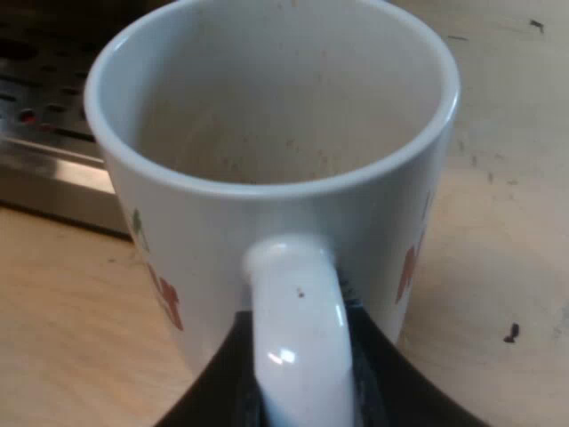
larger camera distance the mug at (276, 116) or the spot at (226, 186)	the mug at (276, 116)
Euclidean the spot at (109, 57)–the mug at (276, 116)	5.7 centimetres
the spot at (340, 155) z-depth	16.9 centimetres
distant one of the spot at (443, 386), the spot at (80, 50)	the spot at (80, 50)
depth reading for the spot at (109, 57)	12.8 centimetres
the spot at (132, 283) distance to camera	31.0 centimetres
